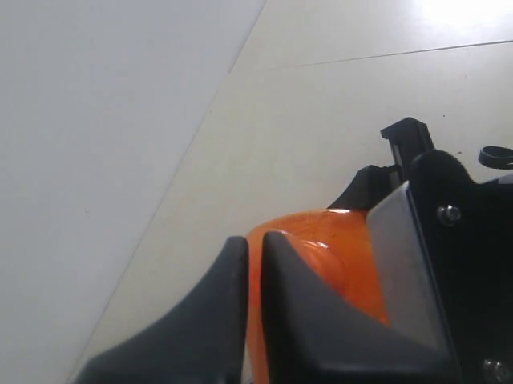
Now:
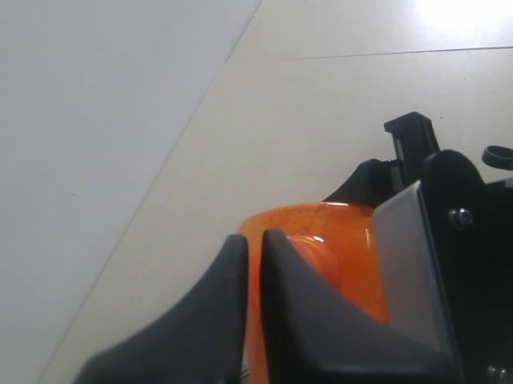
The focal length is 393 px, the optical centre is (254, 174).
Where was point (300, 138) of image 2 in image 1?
[306, 143]
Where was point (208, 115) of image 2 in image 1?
[215, 125]
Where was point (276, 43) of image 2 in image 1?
[279, 51]
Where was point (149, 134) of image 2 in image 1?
[160, 146]
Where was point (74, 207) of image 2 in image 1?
[92, 221]
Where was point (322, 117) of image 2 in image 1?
[327, 120]
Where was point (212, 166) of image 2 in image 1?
[222, 174]
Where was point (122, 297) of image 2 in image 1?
[141, 305]
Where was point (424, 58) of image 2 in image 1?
[424, 58]
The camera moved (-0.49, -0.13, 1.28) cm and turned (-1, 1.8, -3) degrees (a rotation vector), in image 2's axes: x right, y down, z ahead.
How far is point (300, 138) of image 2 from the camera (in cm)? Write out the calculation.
Match in image 1: (306, 143)
Lens distortion: small
With the camera's turn undone = (306, 143) rotated by (1, -1.8, 3) degrees = (295, 139)
Disparity in x = 295 - 300 = -5 px, too small to triangulate
Estimated depth ≈ 50.0 cm
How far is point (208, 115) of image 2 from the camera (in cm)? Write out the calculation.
Match in image 1: (215, 125)
Lens distortion: small
With the camera's turn undone = (215, 125) rotated by (1, -1.8, 3) degrees = (205, 116)
Disparity in x = 205 - 208 = -3 px, too small to triangulate
Estimated depth ≈ 57.6 cm
